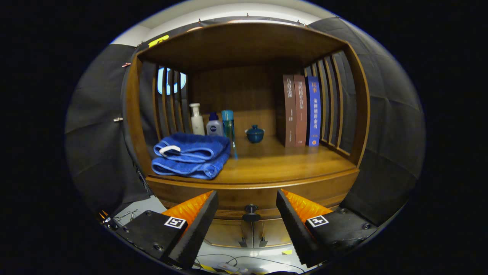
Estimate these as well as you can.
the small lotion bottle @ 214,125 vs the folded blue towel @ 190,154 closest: the folded blue towel
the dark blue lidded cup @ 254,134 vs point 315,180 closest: point 315,180
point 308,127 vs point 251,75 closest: point 308,127
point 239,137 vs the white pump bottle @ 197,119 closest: the white pump bottle @ 197,119
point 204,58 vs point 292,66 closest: point 204,58
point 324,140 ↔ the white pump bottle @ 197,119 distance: 18.1 inches
